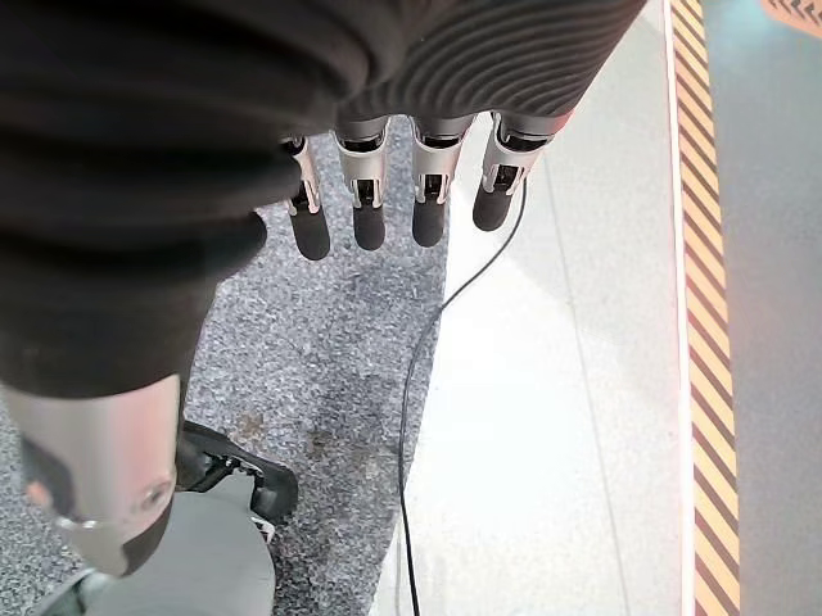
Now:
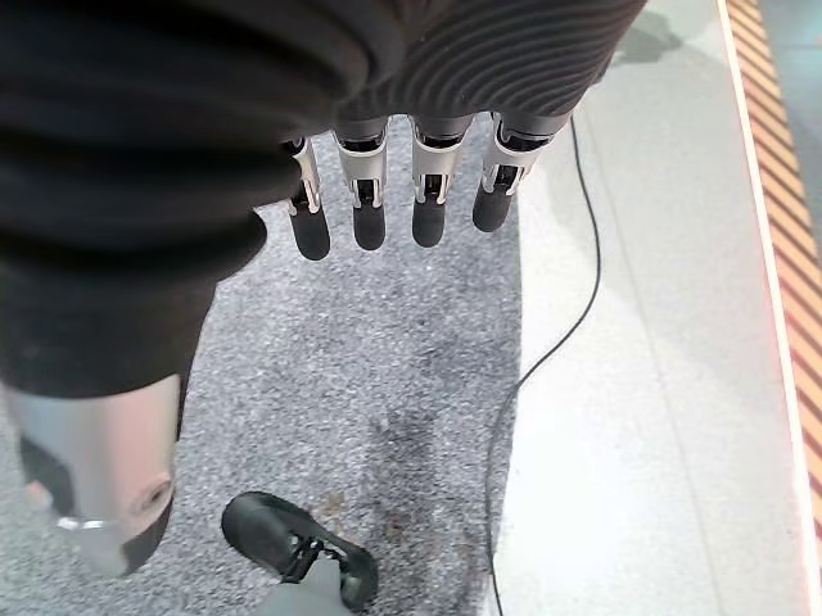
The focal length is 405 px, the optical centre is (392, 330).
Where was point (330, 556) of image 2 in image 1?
[245, 472]
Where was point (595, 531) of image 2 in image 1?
[504, 440]
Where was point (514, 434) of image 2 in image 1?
[435, 354]
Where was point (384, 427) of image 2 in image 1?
[306, 351]
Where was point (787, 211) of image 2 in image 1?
[697, 147]
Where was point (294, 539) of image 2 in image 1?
[207, 459]
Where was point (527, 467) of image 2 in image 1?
[446, 385]
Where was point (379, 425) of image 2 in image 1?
[301, 349]
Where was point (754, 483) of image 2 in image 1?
[643, 394]
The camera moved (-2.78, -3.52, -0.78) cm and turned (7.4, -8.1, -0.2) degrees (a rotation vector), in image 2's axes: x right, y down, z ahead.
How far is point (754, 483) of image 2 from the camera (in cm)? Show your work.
In image 1: (643, 394)
Lens distortion: small
Without the rotation = (643, 394) rotated by (-7.4, 8.1, 0.2) degrees = (740, 461)
Disparity in y = 461 - 483 = -22 px
Pixels from centre = 461 - 330 = 131 px
Depth = (focal length × move down - pixels from centre × move ahead) / disparity = (405 × (-3.52) - 131 × (-0.78)) / (-22) = (-1425.6 - (-102.18)) / (-22) = -1323.42 / (-22) = 60.2 cm
